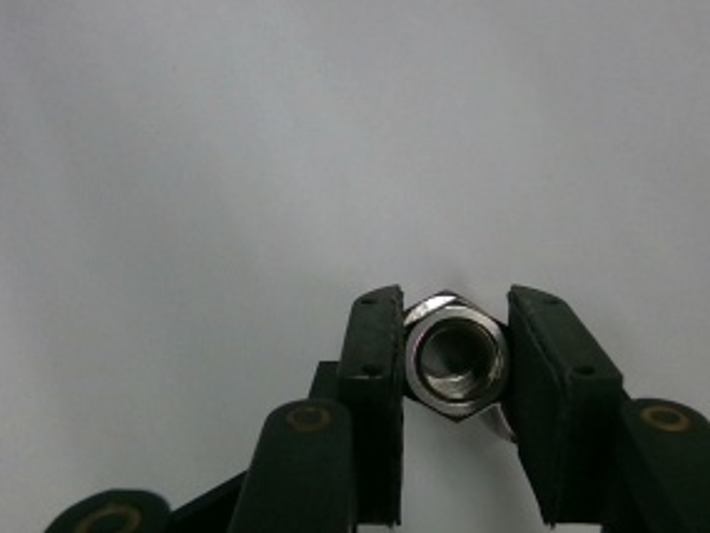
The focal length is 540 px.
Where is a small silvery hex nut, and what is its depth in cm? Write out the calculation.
Pixel: (457, 354)
Edge pixels: (453, 294), (459, 418)
Size in pixels = √((459 − 453)² + (418 − 294)²) = 124 px
True size ≈ 2.2 cm
Distance = focal length × true size / size in pixels = 540 × 2.2 / 124 = 9.6 cm
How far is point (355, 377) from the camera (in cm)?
7.3
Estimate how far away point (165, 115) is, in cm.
13.0
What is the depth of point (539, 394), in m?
0.080
